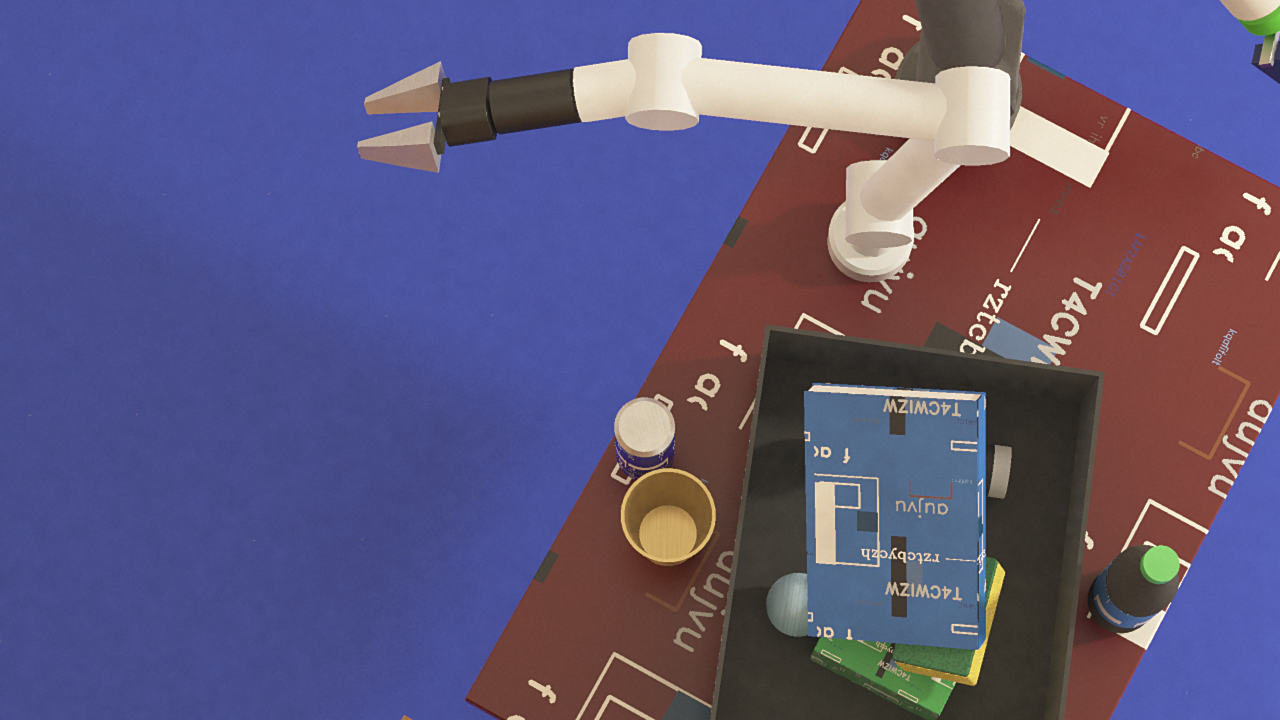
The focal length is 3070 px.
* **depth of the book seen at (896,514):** 2.6m
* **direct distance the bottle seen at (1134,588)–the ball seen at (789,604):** 0.3m
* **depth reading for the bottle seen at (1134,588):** 2.6m
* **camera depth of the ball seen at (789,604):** 2.7m
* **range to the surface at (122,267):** 3.5m
